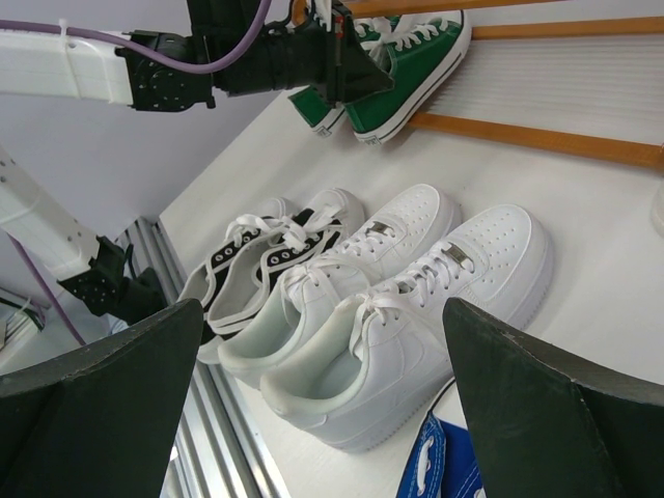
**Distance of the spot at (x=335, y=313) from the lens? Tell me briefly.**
The estimated depth of the spot at (x=335, y=313) from the camera is 335 millimetres.

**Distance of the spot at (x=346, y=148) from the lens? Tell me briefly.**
The estimated depth of the spot at (x=346, y=148) from the camera is 627 millimetres.

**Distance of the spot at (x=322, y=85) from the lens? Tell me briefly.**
The estimated depth of the spot at (x=322, y=85) from the camera is 463 millimetres.

